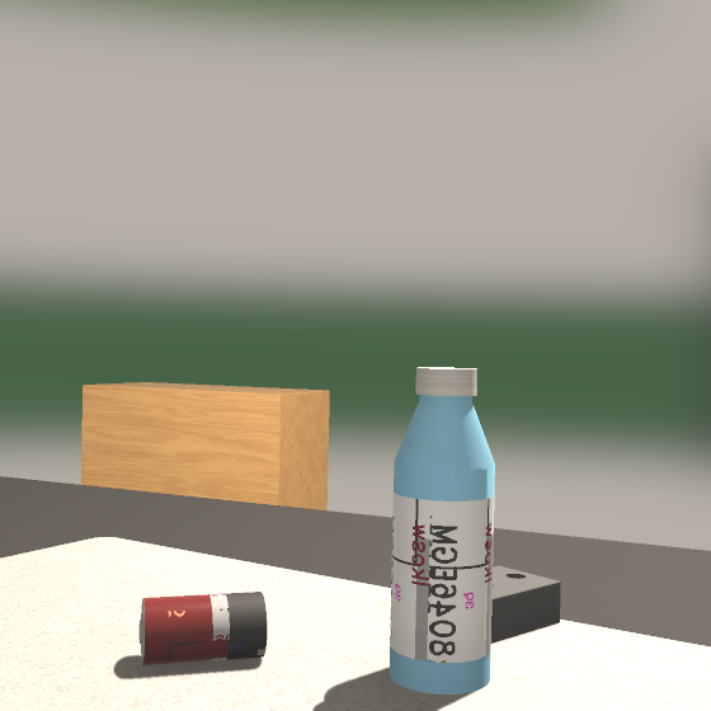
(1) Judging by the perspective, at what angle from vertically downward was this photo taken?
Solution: Around 89°.
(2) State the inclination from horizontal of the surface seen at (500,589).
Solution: Around 1°.
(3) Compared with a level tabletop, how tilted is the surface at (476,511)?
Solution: Around 90°.
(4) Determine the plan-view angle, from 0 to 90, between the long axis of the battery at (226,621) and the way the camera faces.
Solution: Around 74°.
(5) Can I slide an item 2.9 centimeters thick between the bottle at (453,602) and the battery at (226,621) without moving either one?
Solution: Yes.
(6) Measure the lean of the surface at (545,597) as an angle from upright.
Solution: Around 0°.
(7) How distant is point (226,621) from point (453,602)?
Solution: Around 11.6 centimeters.
